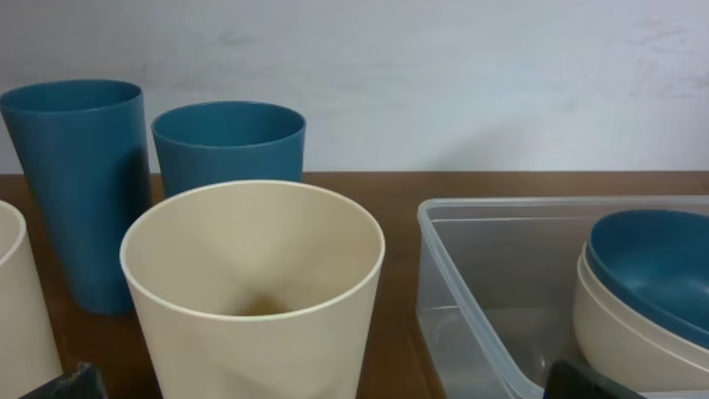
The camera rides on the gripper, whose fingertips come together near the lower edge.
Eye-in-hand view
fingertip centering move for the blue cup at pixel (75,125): left: 16 cm and up: 0 cm
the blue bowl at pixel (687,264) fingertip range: 39 cm
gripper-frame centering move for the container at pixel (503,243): right: 13 cm and down: 10 cm
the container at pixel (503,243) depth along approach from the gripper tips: 24 cm
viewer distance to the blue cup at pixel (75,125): 28 cm
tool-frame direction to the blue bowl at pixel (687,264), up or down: down
